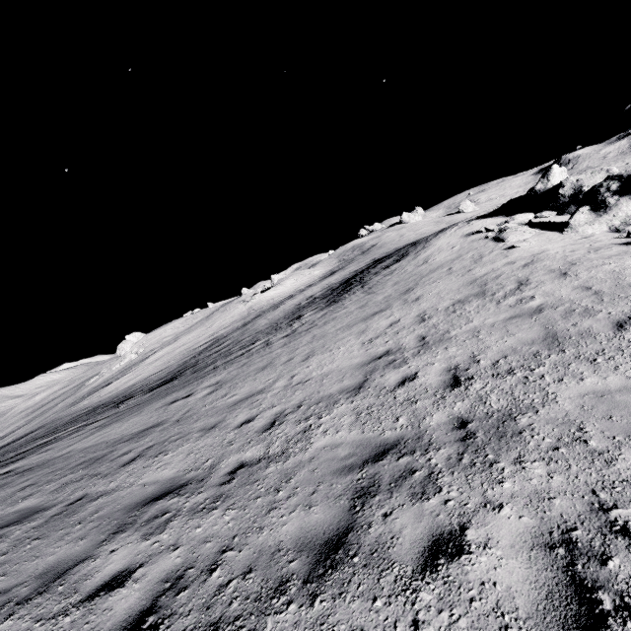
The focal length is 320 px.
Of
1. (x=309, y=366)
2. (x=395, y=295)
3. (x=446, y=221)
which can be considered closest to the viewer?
(x=309, y=366)

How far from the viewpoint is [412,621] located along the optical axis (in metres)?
2.51

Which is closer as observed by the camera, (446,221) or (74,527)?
(74,527)

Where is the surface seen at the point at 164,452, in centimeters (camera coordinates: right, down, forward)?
(-384, 346, 800)

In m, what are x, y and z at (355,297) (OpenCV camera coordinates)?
(2.26, -1.03, 17.88)

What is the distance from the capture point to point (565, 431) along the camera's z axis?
4.09 m

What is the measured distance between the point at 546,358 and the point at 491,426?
7.33ft

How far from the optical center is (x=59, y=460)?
36.5ft

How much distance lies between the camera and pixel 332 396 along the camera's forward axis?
7.52 metres

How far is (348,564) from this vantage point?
3.19m

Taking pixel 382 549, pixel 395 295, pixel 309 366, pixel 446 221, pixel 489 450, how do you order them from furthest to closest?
pixel 446 221 > pixel 395 295 > pixel 309 366 > pixel 489 450 > pixel 382 549

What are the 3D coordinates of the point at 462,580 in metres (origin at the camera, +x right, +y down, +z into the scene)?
(1.26, 2.27, 2.70)

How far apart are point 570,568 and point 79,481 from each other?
10.2 meters

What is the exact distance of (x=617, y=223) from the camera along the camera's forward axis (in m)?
12.6

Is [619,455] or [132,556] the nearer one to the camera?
[619,455]

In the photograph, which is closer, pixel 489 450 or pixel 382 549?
pixel 382 549

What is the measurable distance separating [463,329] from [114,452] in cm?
1082

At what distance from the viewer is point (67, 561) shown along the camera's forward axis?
476 cm

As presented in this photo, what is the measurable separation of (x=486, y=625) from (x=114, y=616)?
384 cm

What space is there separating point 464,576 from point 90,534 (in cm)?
591

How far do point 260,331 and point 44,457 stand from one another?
45.8 feet

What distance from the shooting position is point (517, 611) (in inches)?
93.6

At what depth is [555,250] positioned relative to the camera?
11398 millimetres
